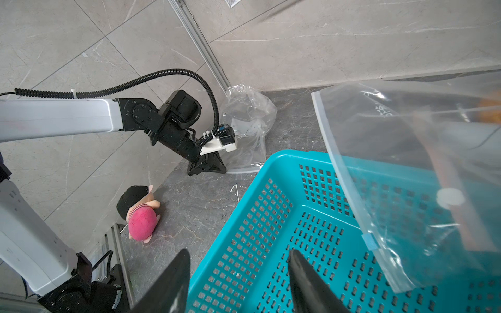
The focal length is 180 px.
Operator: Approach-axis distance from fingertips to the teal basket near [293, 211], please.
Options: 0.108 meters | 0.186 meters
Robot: 0.186 meters
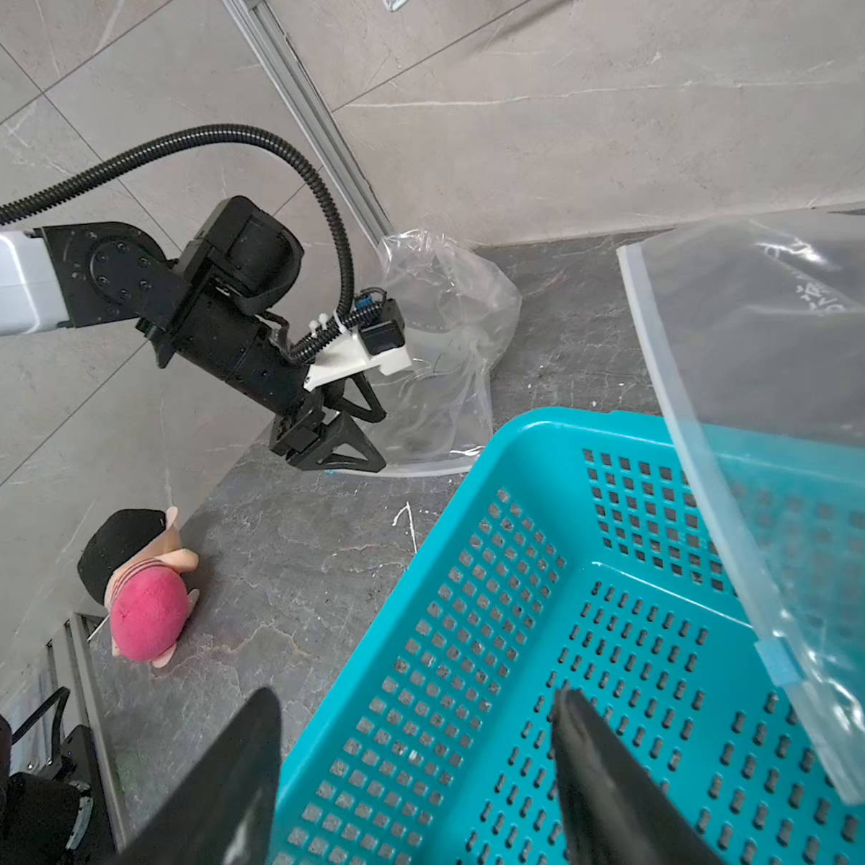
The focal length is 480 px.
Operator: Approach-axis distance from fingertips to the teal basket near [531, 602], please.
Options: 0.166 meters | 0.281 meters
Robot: 0.166 meters
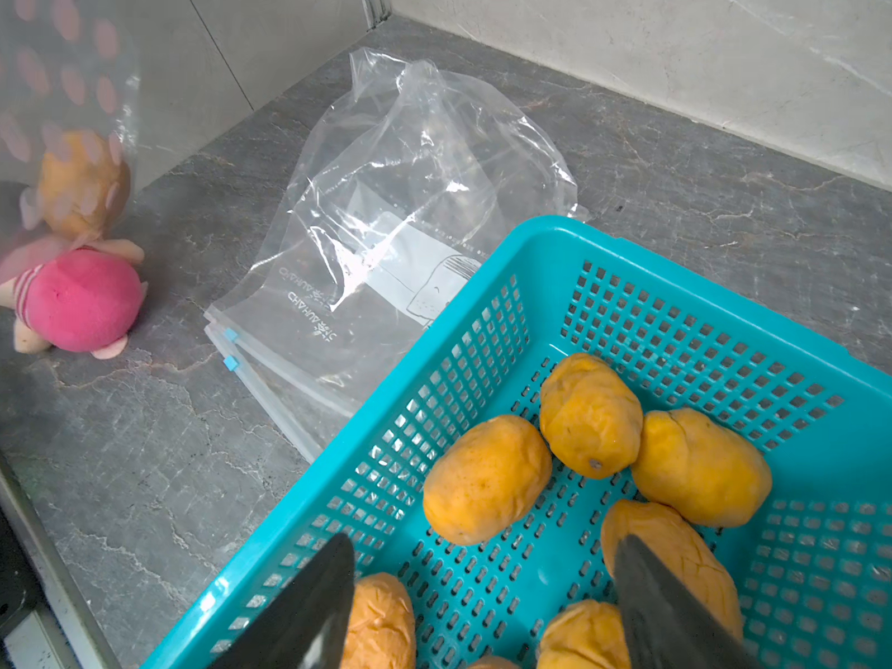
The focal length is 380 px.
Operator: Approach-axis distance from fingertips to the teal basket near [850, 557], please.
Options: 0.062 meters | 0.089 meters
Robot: 0.062 meters
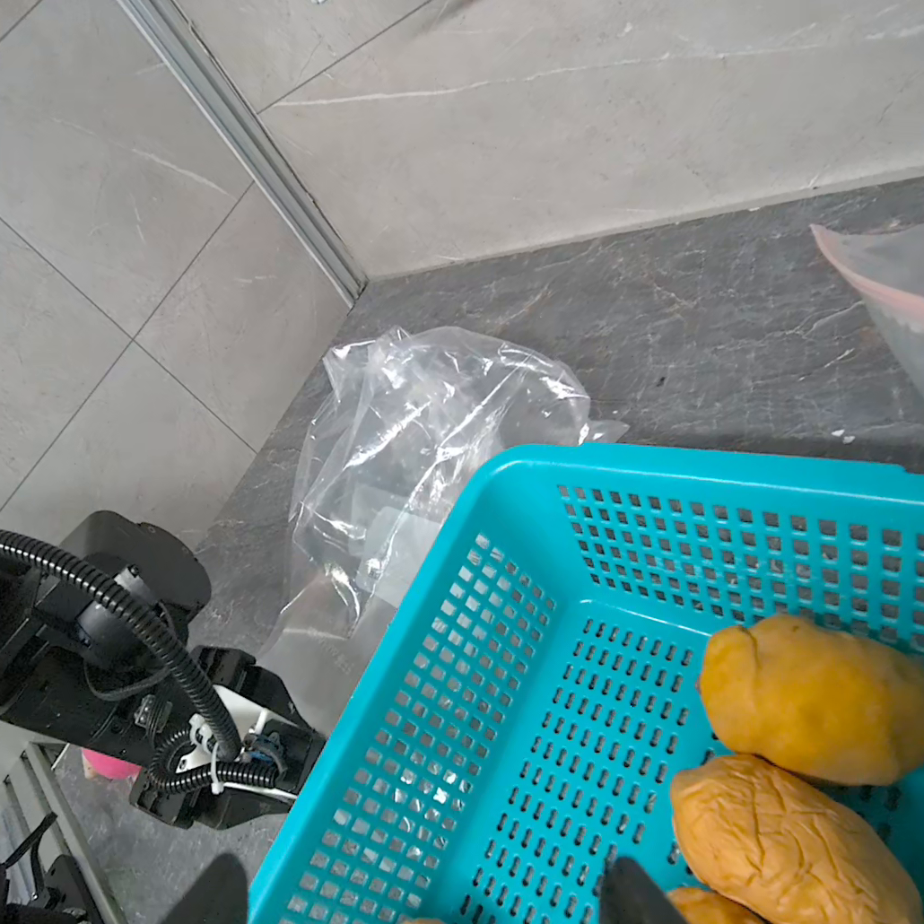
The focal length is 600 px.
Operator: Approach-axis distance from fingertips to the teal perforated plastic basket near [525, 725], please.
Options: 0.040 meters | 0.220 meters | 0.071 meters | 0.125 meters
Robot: 0.220 meters
